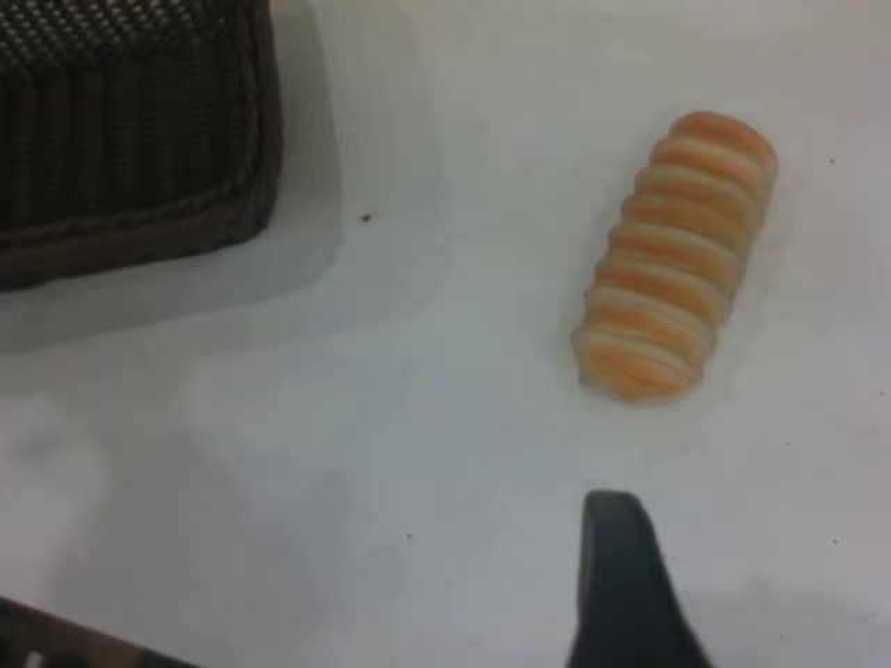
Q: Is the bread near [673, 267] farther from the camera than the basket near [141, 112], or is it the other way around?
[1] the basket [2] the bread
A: 1
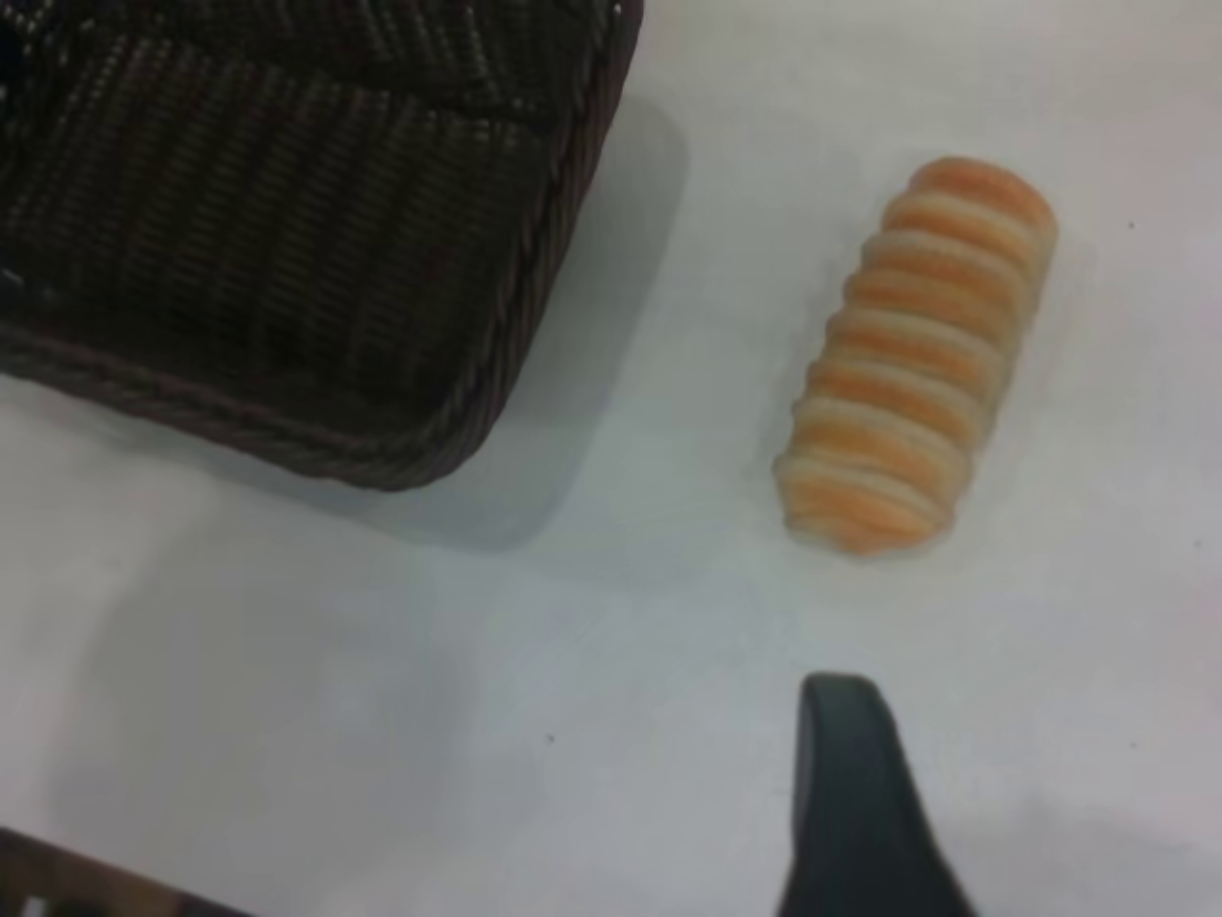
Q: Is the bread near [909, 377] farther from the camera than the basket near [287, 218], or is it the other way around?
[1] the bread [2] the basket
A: 2
